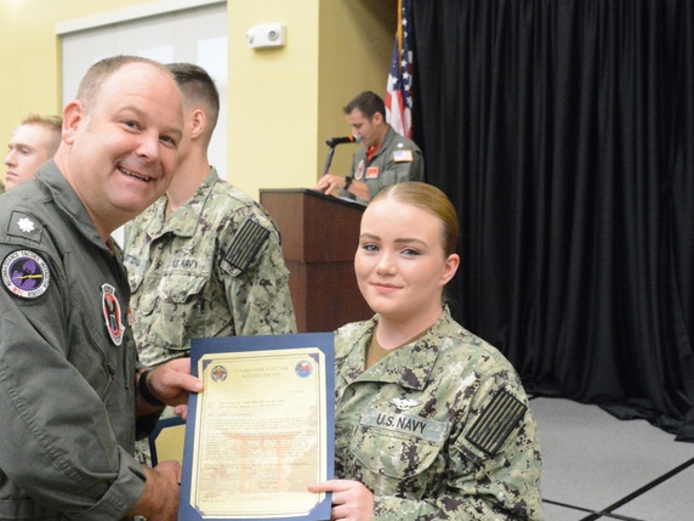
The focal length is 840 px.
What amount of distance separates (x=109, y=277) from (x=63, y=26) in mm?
6277

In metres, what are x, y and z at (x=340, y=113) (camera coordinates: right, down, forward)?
(-0.04, -0.88, 5.07)

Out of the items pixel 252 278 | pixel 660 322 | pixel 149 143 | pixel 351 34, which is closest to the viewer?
pixel 149 143

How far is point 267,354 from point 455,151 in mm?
4082

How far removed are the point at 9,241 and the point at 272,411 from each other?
414 mm

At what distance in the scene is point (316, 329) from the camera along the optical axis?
3.36m

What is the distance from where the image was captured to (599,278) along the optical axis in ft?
15.1

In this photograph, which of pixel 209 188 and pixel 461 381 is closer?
pixel 461 381

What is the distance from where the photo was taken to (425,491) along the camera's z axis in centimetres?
121

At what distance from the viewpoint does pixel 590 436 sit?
4.00m

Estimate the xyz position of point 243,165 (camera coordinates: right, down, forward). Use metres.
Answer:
(-0.65, -0.59, 5.30)

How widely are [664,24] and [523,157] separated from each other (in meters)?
1.03

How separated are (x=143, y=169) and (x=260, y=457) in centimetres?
42

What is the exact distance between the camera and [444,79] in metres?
5.14

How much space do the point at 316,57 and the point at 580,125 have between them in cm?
156

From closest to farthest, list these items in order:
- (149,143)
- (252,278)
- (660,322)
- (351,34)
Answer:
(149,143), (252,278), (660,322), (351,34)

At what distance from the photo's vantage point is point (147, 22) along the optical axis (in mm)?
6293

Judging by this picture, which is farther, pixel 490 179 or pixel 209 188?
pixel 490 179

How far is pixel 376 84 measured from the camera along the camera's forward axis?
5.37 m

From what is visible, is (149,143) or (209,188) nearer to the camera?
(149,143)

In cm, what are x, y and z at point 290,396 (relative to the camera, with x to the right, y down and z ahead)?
(-8, 19, 119)

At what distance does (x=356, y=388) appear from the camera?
1310 millimetres

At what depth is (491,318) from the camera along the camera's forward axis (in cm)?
504
